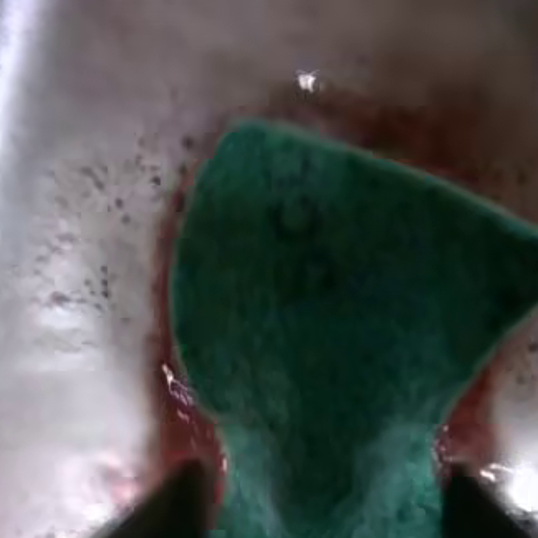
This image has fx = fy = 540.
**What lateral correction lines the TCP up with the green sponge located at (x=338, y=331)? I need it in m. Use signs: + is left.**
-0.003

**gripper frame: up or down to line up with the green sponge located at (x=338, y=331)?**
up

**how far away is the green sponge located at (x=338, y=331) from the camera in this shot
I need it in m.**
0.089

